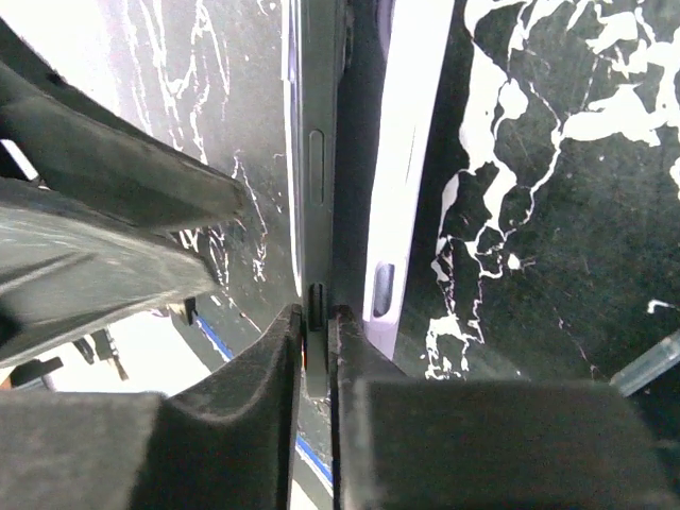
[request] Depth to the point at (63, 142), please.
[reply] 16.4 centimeters
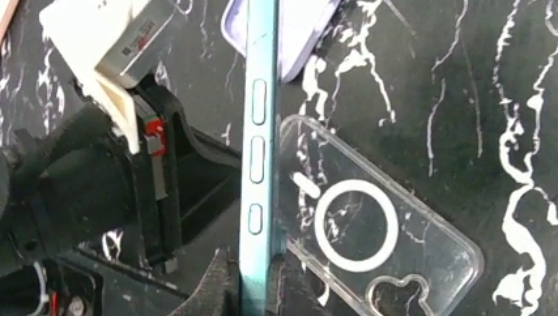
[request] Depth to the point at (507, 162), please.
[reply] 29.4 centimeters
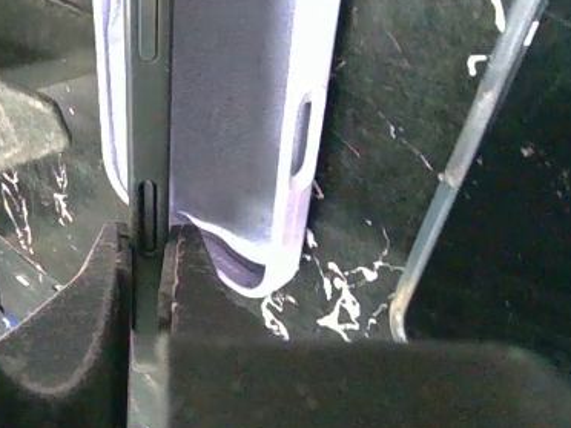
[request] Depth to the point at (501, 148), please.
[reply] 12.1 centimeters
